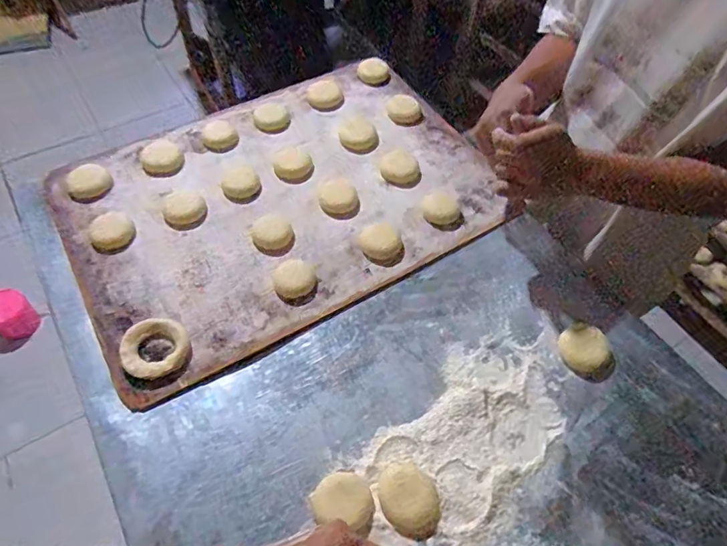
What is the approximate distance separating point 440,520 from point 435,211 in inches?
15.90

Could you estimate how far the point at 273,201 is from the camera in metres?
0.701

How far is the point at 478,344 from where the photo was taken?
59.8cm

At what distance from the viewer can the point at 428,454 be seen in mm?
520

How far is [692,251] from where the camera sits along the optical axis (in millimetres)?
613

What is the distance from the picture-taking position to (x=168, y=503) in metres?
0.488

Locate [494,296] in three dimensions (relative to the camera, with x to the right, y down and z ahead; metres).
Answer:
(0.171, 0.031, 0.637)

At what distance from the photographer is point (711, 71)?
0.565 m

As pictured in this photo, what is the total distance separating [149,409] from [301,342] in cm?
18.2

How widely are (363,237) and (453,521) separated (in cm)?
36.2

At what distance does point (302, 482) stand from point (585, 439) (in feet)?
1.021

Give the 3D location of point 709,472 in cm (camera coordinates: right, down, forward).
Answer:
(36.9, 21.2, 52.0)

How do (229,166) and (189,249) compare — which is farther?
(229,166)

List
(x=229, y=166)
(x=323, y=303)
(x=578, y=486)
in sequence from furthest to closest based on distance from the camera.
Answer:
(x=229, y=166)
(x=323, y=303)
(x=578, y=486)

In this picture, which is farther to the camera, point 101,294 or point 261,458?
point 101,294

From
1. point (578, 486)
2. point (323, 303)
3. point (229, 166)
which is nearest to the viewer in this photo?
point (578, 486)

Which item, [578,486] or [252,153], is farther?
[252,153]

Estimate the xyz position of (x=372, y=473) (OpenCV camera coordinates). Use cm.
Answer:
(0.9, 20.9, 50.9)

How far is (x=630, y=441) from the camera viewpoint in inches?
21.14

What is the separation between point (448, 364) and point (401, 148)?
0.351 metres

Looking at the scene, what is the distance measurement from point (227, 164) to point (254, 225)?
0.494 ft

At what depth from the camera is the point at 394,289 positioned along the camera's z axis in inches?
25.16

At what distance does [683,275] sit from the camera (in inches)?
24.31
